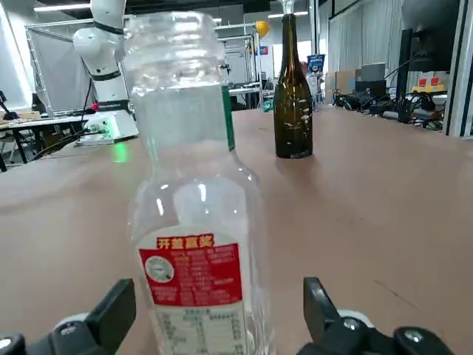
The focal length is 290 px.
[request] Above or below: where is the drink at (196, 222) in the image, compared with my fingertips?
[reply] above
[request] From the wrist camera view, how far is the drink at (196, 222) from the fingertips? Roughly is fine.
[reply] approximately 6 cm
